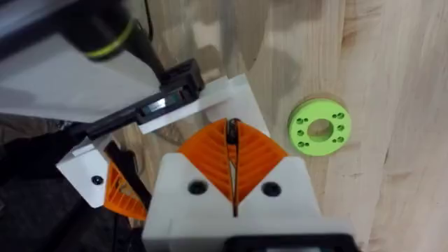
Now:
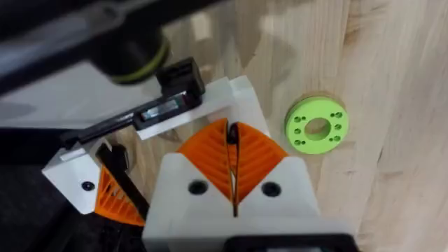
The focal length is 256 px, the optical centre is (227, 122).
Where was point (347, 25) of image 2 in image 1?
[344, 28]
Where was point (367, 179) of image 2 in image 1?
[374, 181]
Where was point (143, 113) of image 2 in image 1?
[144, 107]
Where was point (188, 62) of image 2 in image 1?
[189, 63]
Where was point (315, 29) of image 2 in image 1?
[313, 33]
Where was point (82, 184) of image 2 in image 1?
[92, 178]
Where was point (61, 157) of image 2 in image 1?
[73, 153]
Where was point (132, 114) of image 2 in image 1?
[134, 109]
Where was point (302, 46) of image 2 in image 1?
[301, 50]
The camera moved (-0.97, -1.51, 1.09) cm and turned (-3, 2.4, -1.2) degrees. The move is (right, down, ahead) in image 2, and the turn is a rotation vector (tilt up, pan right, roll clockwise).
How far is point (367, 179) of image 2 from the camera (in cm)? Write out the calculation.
Match in image 1: (374, 181)
Lens distortion: small
With the camera's turn undone = (374, 181) rotated by (3, -2.4, 1.2) degrees = (358, 169)
Disparity in y = 169 − 179 = -10 px
Pixels from centre = 169 − 122 = 47 px
Depth = (focal length × move down − pixels from centre × move ahead) / disparity = (256 × (-1.51) − 47 × 1.09) / (-10) = (-386.56 − 51.23) / (-10) = -437.79 / (-10) = 43.8 cm
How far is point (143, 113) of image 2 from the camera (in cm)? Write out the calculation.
Match in image 1: (144, 107)
Lens distortion: small
With the camera's turn undone = (144, 107) rotated by (3, -2.4, 1.2) degrees = (132, 91)
Disparity in y = 91 − 113 = -22 px
Pixels from centre = 91 − 122 = -31 px
Depth = (focal length × move down − pixels from centre × move ahead) / disparity = (256 × (-1.51) − (-31) × 1.09) / (-22) = (-386.56 − (-33.79)) / (-22) = -352.77 / (-22) = 16.0 cm
